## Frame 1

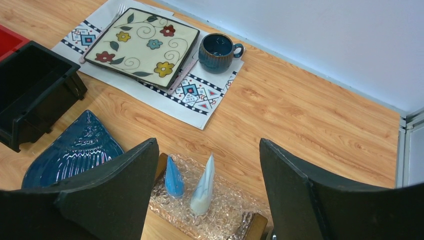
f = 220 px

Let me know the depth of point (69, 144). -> Its depth is about 38.6 cm.
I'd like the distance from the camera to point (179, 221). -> Maybe 36.4 cm.
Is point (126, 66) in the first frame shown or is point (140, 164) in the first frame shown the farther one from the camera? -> Point (126, 66) in the first frame shown is deeper.
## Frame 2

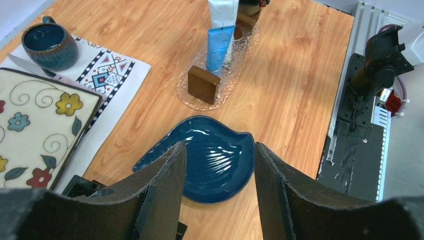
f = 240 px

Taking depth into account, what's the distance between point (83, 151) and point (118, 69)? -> It comes to 18.5 cm.
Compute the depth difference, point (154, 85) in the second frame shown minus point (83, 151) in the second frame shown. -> by 7.1 cm
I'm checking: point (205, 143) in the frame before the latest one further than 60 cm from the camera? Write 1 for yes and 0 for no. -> 0
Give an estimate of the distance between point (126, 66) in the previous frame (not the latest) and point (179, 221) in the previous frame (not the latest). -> It's about 35.4 cm.
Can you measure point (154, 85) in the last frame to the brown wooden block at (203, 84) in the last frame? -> They're about 12.5 cm apart.
